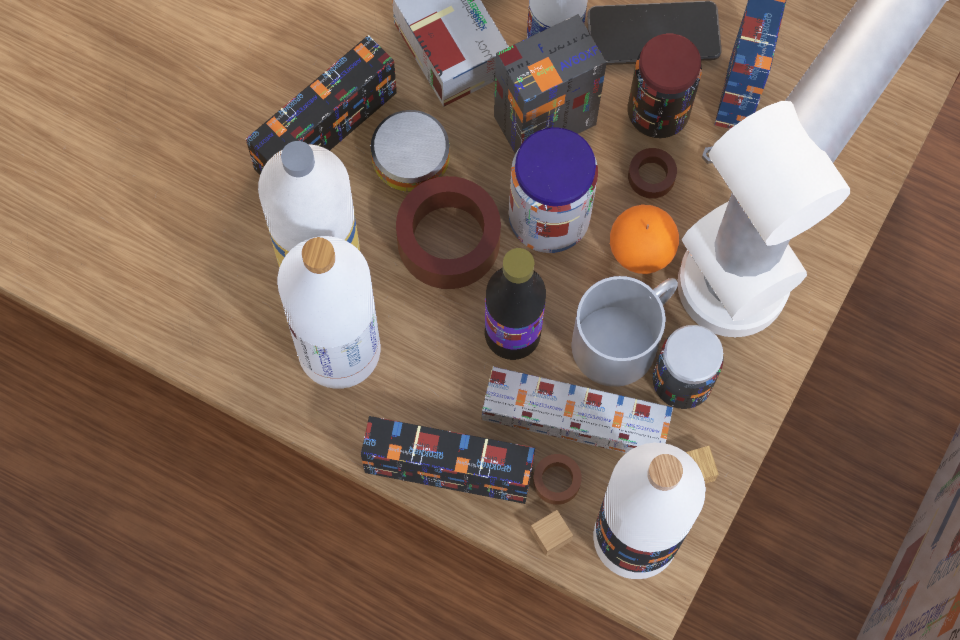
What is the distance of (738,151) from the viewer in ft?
5.720

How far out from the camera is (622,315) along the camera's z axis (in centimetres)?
207.1

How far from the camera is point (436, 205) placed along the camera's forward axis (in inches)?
82.58

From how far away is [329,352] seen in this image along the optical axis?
6.294ft

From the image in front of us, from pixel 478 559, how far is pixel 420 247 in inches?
30.34

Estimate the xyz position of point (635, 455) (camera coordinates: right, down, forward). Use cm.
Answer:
(14.2, 12.4, 177.5)

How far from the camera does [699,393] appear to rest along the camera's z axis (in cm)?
198.5

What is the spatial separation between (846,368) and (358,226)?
0.959 m

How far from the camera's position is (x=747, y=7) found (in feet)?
6.571

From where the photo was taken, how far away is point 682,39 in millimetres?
2027

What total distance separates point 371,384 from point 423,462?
0.486 ft

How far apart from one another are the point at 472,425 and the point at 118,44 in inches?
23.15

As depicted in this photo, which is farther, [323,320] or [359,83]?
[359,83]

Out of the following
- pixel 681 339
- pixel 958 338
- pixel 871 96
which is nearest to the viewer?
pixel 871 96

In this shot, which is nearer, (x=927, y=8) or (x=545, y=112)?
(x=927, y=8)

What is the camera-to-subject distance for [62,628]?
8.739 feet

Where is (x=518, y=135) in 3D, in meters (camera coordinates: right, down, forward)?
(0.041, -0.196, 2.068)
